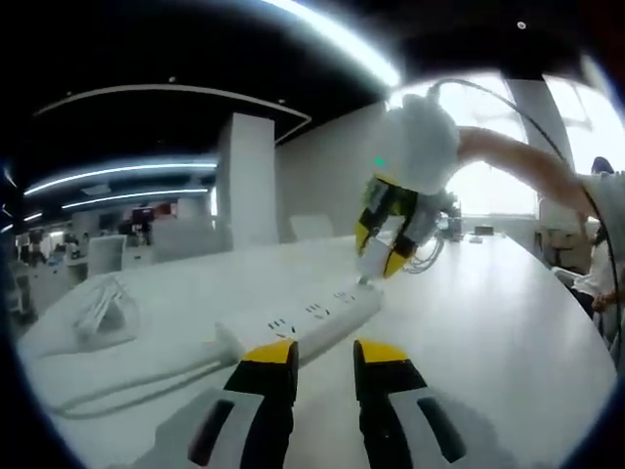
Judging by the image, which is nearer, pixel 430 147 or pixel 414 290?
pixel 430 147

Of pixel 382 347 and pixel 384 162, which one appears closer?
pixel 382 347

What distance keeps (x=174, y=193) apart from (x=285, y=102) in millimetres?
2812

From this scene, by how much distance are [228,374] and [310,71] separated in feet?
9.188

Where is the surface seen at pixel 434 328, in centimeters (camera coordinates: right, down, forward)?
(11.9, 8.9, 18.2)

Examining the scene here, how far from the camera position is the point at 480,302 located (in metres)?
0.214

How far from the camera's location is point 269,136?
268.5 cm

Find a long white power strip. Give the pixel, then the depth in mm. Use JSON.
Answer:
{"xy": [313, 318], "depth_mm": 188}

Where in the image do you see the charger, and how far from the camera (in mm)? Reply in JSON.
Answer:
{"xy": [377, 256], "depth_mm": 247}

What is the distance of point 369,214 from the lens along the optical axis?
251 mm

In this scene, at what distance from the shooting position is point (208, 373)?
125 mm

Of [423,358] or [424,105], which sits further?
[423,358]

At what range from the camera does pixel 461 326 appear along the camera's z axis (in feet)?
0.566

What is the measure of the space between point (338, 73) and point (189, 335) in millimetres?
2807

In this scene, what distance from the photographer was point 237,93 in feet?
6.817

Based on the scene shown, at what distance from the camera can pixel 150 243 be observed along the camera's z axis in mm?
803

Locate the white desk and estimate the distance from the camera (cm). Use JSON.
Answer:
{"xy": [488, 331], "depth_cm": 14.8}

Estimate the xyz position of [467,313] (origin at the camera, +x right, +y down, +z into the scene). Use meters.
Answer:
(0.180, 0.085, 0.198)

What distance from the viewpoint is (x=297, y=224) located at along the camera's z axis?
1473 millimetres

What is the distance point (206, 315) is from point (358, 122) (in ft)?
9.480
